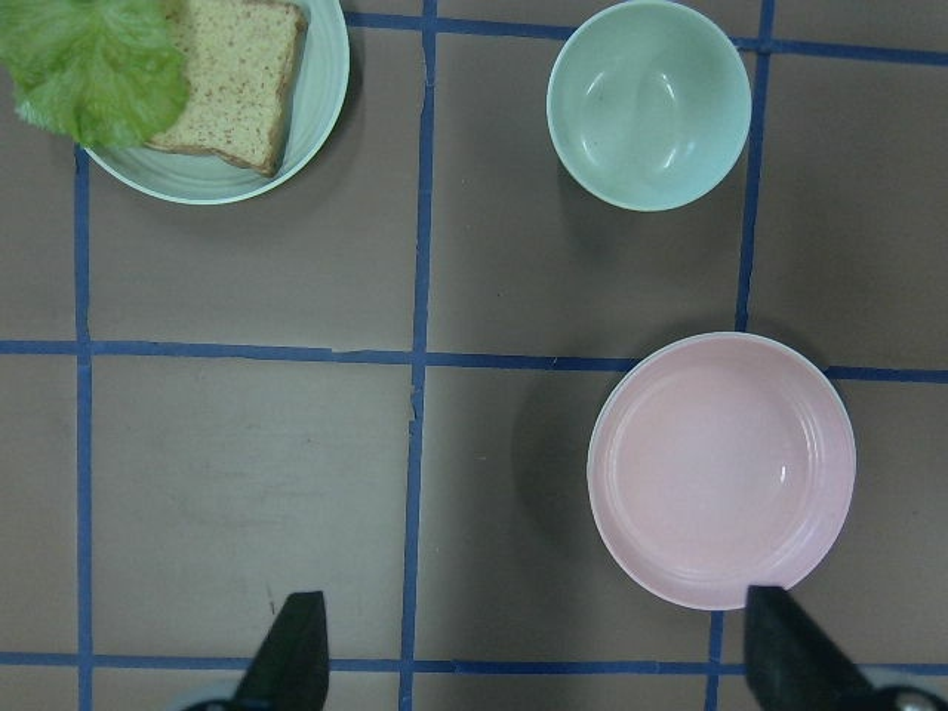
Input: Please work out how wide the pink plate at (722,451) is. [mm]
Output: 199 mm.
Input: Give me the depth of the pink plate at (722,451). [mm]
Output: 524 mm.
